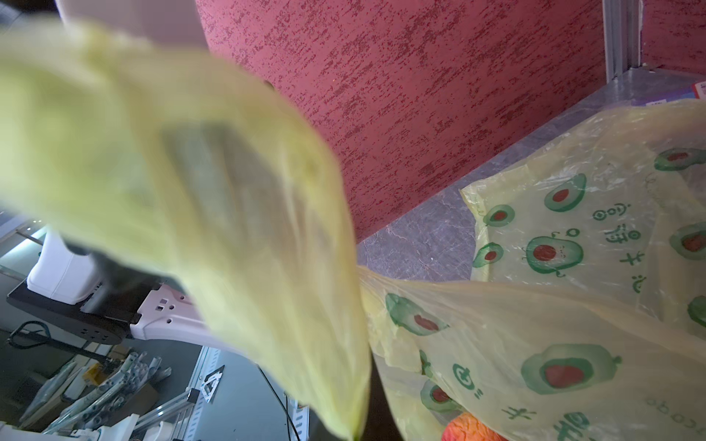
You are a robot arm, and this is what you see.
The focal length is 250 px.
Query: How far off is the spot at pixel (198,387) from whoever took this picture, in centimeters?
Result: 71.1 cm
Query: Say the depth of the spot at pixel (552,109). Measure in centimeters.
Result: 55.8 cm
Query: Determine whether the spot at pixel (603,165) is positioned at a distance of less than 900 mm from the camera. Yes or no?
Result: yes
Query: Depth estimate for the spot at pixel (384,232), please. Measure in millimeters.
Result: 632 mm
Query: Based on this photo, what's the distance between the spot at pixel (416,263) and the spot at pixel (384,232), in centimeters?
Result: 13.9 cm
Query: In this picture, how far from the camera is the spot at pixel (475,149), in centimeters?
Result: 59.7 cm
